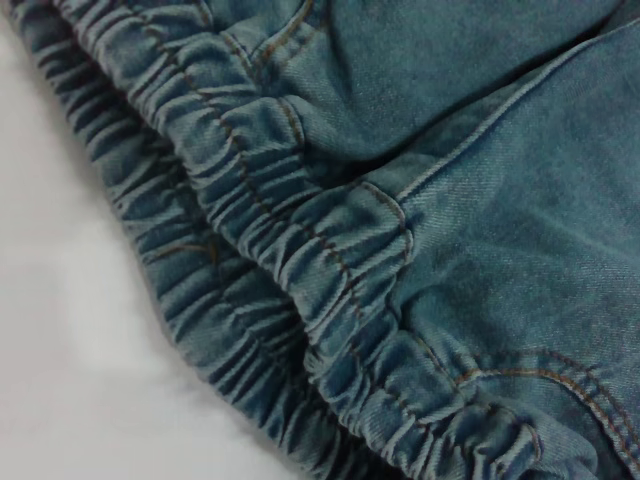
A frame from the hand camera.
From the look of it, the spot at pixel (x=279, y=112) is 7.7 inches from the camera.
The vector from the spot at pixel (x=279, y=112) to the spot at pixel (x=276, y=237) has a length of 1.7 inches.
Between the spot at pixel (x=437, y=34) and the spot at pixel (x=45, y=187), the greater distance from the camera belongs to the spot at pixel (x=437, y=34).
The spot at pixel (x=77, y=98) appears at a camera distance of 7.0 inches.
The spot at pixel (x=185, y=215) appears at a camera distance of 7.3 inches.
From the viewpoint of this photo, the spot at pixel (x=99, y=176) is 7.0 inches away.
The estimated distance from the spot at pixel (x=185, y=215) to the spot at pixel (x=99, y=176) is 1.0 inches.
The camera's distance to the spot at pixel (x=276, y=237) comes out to 7.3 inches.
